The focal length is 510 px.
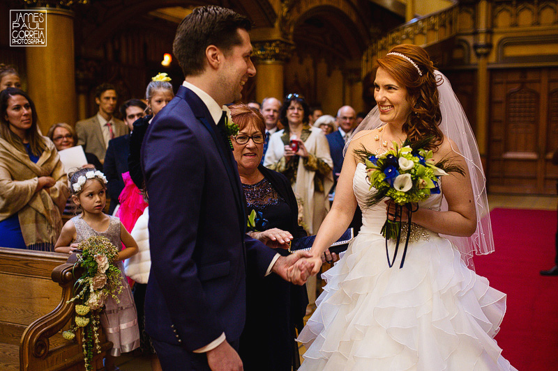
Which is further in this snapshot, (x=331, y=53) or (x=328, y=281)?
(x=331, y=53)

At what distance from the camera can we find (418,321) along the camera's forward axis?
2.12 metres

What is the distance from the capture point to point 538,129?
1283cm

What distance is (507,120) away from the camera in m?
13.1

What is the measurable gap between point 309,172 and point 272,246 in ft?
8.41

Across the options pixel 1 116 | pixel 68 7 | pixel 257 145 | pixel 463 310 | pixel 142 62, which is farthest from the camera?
pixel 142 62

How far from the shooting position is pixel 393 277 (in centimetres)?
224

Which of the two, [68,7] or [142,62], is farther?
[142,62]

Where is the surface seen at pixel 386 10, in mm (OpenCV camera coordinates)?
(3115, -5081, 14781)

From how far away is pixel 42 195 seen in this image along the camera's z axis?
365 cm

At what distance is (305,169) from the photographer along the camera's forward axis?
4801mm

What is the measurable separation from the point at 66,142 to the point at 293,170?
7.18ft

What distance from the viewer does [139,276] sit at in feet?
10.7

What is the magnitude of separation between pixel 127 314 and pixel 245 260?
178cm

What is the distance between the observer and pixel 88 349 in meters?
2.84

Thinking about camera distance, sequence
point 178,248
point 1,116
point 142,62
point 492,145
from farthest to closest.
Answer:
point 492,145 → point 142,62 → point 1,116 → point 178,248

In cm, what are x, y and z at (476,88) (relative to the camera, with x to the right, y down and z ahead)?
(502, -247, 1302)

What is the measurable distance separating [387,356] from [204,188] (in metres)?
1.10

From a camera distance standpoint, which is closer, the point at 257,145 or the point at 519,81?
the point at 257,145

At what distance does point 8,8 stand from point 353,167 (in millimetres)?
7443

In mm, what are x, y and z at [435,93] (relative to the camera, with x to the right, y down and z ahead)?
(731, -430, 2389)

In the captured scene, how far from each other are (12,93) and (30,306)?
1511 mm

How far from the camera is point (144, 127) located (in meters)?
3.44
